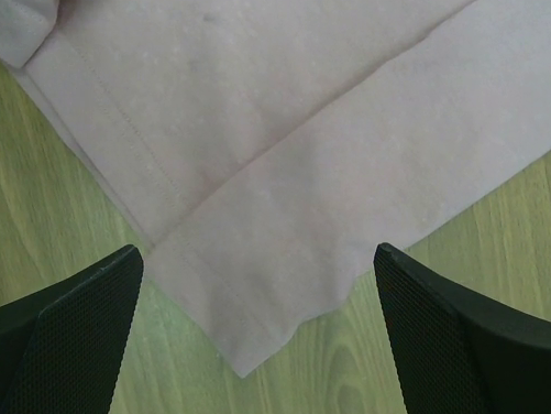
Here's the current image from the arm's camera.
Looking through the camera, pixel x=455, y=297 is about 4 in away.
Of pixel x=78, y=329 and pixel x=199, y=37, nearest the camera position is pixel x=78, y=329.
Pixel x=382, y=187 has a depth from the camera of 9 in.
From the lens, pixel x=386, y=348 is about 9 in away.
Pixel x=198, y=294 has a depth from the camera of 9 in.
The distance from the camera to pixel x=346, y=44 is 8 in.
